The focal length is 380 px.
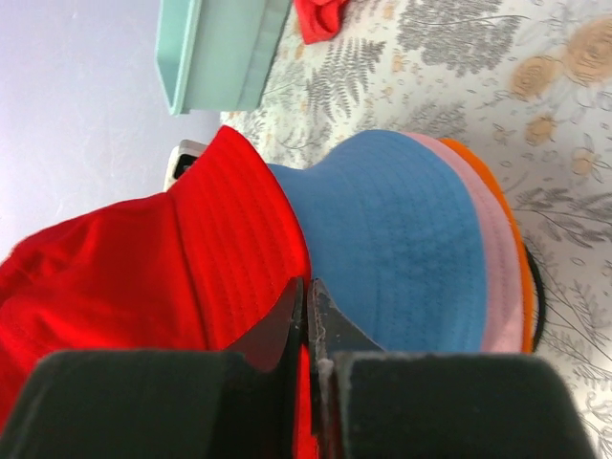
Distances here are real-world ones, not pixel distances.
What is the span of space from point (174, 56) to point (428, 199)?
0.67 m

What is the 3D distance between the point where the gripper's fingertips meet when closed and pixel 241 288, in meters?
0.03

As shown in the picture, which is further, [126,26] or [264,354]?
[126,26]

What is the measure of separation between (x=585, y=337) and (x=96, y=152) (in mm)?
863

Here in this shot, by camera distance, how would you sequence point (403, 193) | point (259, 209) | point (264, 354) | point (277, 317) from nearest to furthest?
1. point (264, 354)
2. point (277, 317)
3. point (259, 209)
4. point (403, 193)

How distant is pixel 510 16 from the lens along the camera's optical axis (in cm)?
27.5

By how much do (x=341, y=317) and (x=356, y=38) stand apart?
0.41 metres

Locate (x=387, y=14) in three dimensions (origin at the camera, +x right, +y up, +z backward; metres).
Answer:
(0.081, 0.226, -0.383)

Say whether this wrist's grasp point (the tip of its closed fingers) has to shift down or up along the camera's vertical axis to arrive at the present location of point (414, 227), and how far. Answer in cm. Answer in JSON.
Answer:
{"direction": "up", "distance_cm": 2.2}

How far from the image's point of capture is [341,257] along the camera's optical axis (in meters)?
0.17

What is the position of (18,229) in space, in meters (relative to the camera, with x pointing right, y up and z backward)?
(-0.588, 0.008, -0.748)

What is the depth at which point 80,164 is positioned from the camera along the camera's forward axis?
0.77 m

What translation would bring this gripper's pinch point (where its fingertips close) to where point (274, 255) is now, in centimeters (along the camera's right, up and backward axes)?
(-1.4, 1.0, -0.5)

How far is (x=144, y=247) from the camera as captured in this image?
183 millimetres

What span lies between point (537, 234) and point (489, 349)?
131 mm

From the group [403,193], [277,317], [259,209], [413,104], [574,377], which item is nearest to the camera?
[277,317]

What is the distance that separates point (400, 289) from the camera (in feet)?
0.57

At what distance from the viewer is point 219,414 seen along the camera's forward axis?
0.03 metres

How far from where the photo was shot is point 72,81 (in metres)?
0.73

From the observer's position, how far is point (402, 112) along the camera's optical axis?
0.37 m

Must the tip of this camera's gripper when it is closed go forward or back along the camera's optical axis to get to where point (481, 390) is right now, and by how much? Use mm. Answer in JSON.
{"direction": "back", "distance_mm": 117}

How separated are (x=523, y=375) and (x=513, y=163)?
0.28 metres

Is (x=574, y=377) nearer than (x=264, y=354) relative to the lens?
No

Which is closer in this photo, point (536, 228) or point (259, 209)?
point (259, 209)

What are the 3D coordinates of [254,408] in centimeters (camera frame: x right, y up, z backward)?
(-0.6, -2.0, -4.2)

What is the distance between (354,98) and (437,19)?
124mm

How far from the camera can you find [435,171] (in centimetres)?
20.0
